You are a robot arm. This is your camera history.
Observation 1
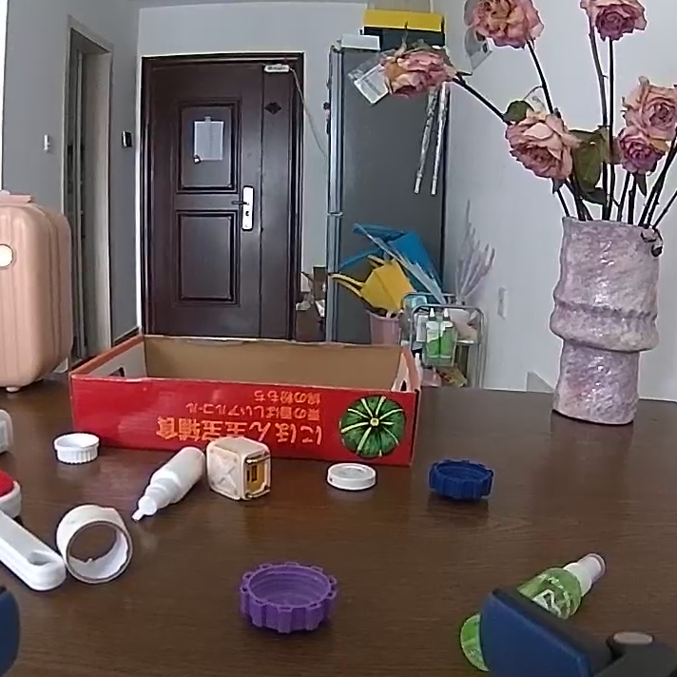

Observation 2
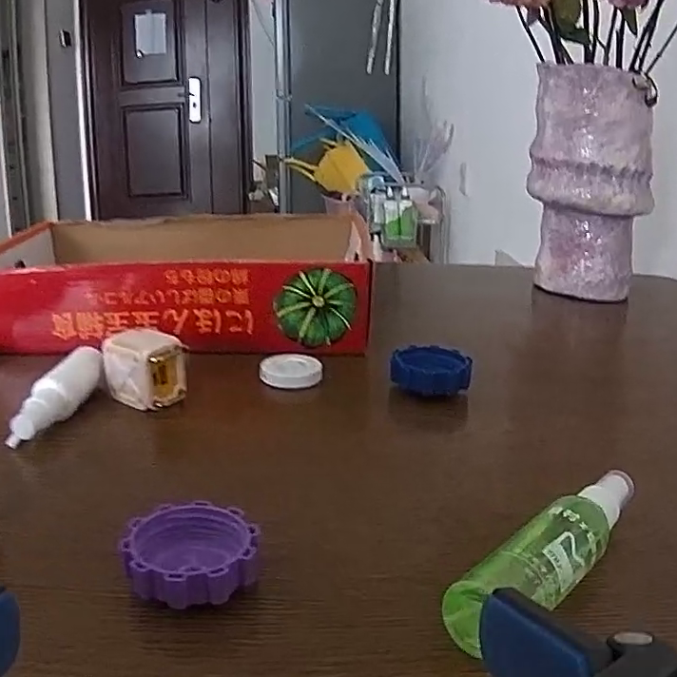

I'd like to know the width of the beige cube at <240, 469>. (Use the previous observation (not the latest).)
The beige cube at <240, 469> is approximately 0.051m in width.
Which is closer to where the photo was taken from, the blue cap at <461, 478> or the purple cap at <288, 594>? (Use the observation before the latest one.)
Depth-wise, of the blue cap at <461, 478> and the purple cap at <288, 594>, the nearer is the purple cap.
